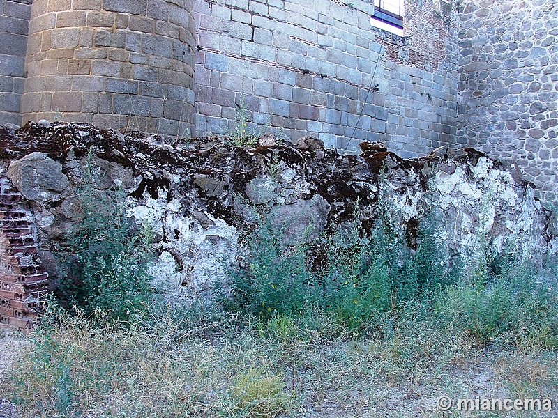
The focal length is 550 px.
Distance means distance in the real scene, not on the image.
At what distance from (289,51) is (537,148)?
20.2ft

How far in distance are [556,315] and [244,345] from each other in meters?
2.68

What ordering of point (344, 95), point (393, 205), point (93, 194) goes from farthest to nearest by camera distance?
point (344, 95)
point (393, 205)
point (93, 194)

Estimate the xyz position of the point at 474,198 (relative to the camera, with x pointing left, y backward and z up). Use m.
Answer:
(-2.25, -6.29, 0.12)

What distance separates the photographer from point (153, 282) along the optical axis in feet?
13.4

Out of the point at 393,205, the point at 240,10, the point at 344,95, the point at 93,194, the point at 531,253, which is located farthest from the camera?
the point at 344,95

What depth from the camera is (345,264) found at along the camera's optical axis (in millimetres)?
4641

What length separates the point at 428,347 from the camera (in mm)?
3688

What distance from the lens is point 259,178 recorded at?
4746 mm

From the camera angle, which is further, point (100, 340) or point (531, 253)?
point (531, 253)

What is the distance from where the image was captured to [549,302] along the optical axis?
4.86 metres

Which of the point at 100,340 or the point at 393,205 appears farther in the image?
the point at 393,205

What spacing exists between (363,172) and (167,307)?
2.57 meters

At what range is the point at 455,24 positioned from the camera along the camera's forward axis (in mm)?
12906

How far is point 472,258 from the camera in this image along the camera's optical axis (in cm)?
605

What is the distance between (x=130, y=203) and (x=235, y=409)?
1994 mm

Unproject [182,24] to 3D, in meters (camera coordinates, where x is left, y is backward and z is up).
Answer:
(1.24, -7.02, 2.37)

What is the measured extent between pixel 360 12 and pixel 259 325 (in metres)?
7.99

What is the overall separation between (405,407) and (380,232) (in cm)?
236

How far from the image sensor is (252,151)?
4.88 m

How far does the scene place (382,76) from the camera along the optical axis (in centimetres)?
1088

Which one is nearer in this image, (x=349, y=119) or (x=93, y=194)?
(x=93, y=194)

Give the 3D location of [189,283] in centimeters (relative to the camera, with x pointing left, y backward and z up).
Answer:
(70, -427, -58)
